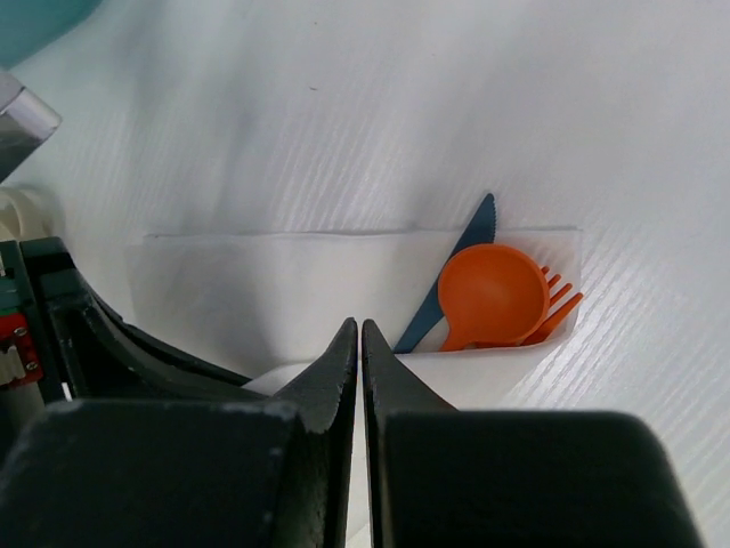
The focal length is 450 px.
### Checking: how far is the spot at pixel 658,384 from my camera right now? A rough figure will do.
17 centimeters

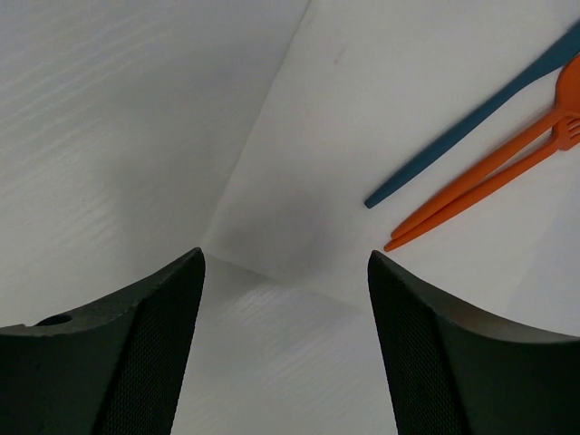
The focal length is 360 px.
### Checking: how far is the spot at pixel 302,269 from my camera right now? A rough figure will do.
19 centimeters

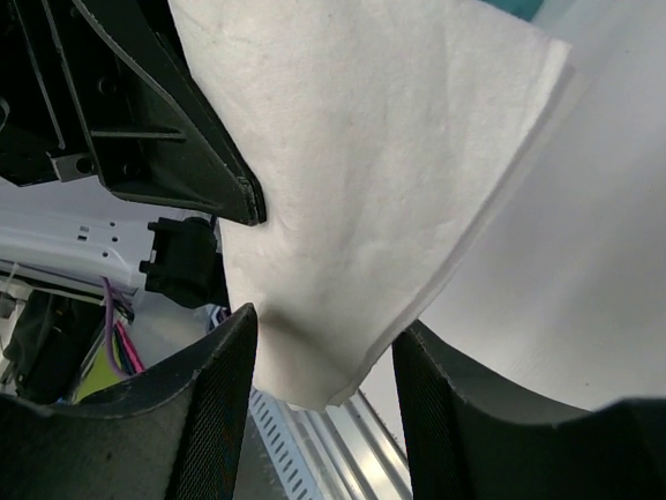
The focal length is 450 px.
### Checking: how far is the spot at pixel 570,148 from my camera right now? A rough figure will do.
36 centimeters

